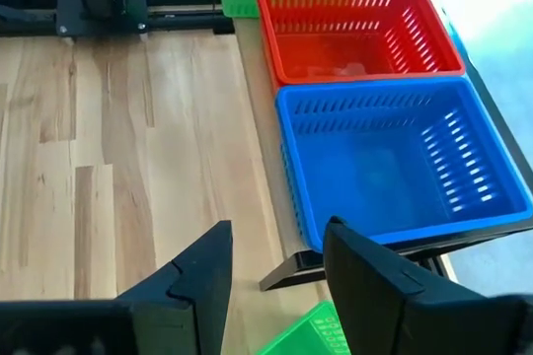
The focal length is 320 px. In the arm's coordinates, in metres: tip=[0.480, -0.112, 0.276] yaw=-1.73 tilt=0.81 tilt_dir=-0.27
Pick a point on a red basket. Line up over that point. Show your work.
Red basket: pixel (337, 39)
Where the gripper would land: (232, 301)
Gap right in the picture ≈ 0.108 m
Gap up in the picture ≈ 0.282 m
Picture right, in the arm's axes = (cos(yaw), sin(yaw)) = (cos(-1.73), sin(-1.73)) = (-0.159, -0.987)
Picture up, in the arm's axes = (-sin(yaw), cos(yaw)) = (0.987, -0.159)
Move = gap right · picture right + gap up · picture up = 0.108 · (-0.159, -0.987) + 0.282 · (0.987, -0.159) = (0.261, -0.151) m
Goal = tip + move = (0.480, -0.112) + (0.261, -0.151) = (0.741, -0.263) m
Length of the move = √(0.261² + (-0.151)²) = 0.302 m
Lined up before moving (within 0.02 m)? 0.302 ≥ 0.02, so no
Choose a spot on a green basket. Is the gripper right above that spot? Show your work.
Green basket: pixel (313, 336)
Where the gripper would land: (232, 301)
Gap right in the picture ≈ 0.092 m
Gap up in the picture ≈ -0.036 m
Picture right, in the arm's axes = (cos(yaw), sin(yaw)) = (cos(-1.73), sin(-1.73)) = (-0.159, -0.987)
Picture up, in the arm's axes = (-sin(yaw), cos(yaw)) = (0.987, -0.159)
Move = gap right · picture right + gap up · picture up = 0.092 · (-0.159, -0.987) + (-0.036) · (0.987, -0.159) = (-0.050, -0.085) m
Goal = tip + move = (0.480, -0.112) + (-0.050, -0.085) = (0.430, -0.197) m
Length of the move = √((-0.050)² + (-0.085)²) = 0.099 m
Lined up (within 0.02 m)? 0.099 ≥ 0.02, so no
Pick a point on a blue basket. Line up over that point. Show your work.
Blue basket: pixel (398, 164)
Where the gripper would land: (232, 301)
Gap right in the picture ≈ 0.147 m
Gap up in the picture ≈ 0.114 m
Picture right, in the arm's axes = (cos(yaw), sin(yaw)) = (cos(-1.73), sin(-1.73)) = (-0.159, -0.987)
Picture up, in the arm's axes = (-sin(yaw), cos(yaw)) = (0.987, -0.159)
Move = gap right · picture right + gap up · picture up = 0.147 · (-0.159, -0.987) + 0.114 · (0.987, -0.159) = (0.089, -0.163) m
Goal = tip + move = (0.480, -0.112) + (0.089, -0.163) = (0.569, -0.275) m
Length of the move = √(0.089² + (-0.163)²) = 0.186 m
Lined up before moving (within 0.02 m)? 0.186 ≥ 0.02, so no
